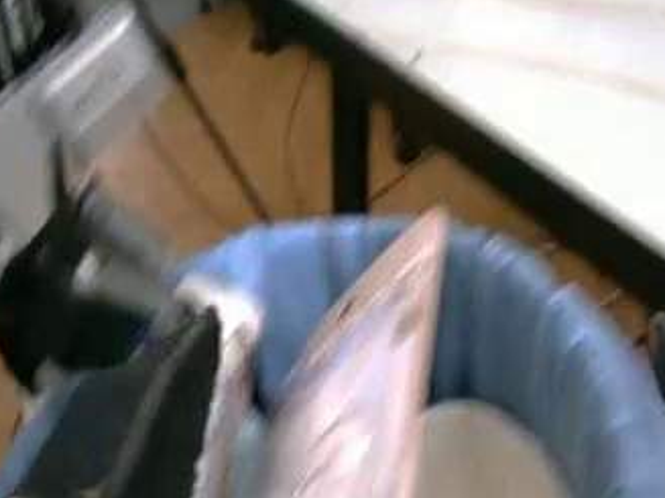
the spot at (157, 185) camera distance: 1986 mm
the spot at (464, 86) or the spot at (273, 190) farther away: The spot at (273, 190)
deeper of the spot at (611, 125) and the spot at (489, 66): The spot at (489, 66)
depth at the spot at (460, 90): 382 mm
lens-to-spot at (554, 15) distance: 421 mm
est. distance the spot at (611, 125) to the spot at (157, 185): 1785 mm
